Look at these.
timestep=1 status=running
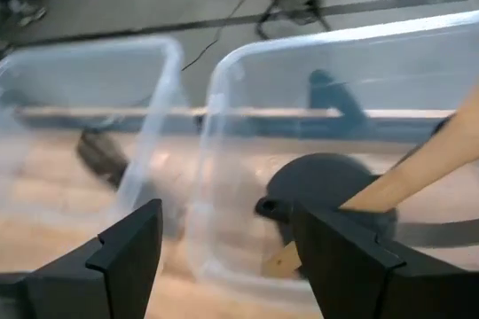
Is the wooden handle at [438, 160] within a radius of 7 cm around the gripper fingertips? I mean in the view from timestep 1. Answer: no
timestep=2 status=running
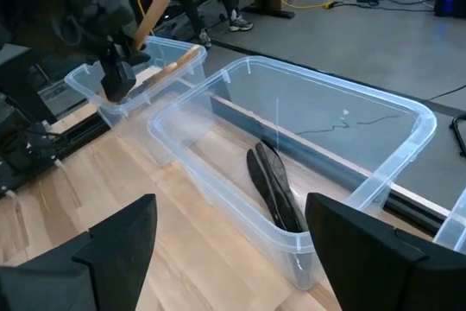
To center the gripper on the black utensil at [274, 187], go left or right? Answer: right
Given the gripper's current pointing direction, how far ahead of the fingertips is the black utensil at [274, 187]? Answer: 27.2 cm
